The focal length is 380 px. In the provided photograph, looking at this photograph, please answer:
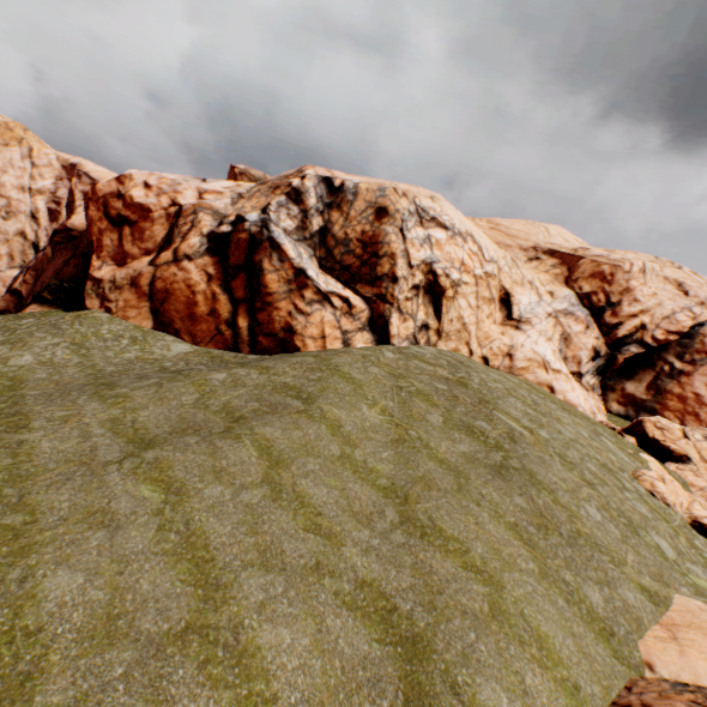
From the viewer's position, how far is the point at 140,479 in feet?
34.3

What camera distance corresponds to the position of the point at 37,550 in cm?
794

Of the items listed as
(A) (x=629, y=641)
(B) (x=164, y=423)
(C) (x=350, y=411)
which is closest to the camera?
(A) (x=629, y=641)

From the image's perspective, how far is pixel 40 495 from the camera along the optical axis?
9.53m

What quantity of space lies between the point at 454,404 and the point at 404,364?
4.35m

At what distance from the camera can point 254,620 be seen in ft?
24.5

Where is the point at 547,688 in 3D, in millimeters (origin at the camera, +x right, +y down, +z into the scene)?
(3997, 6925, 7874)

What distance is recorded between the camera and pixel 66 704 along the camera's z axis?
5.60 meters

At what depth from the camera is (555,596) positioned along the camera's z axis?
10.5 m

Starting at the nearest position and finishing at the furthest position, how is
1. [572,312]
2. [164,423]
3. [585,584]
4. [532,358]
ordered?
[585,584], [164,423], [532,358], [572,312]

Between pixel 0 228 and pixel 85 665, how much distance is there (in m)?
63.3

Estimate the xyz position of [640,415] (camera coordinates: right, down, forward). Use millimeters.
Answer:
(26866, 5809, 36244)

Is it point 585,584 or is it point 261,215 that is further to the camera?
point 261,215

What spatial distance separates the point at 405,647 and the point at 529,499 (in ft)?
26.5

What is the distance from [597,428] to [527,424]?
29.5 feet

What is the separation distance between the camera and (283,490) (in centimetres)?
1122

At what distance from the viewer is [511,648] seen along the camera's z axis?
325 inches

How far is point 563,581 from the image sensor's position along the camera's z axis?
37.1ft

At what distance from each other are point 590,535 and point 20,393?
22810 millimetres

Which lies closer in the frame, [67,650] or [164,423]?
[67,650]

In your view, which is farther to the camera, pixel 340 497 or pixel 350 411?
pixel 350 411

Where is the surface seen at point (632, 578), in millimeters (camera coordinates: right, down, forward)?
(8921, 7206, 12307)

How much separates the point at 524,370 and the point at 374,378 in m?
16.5
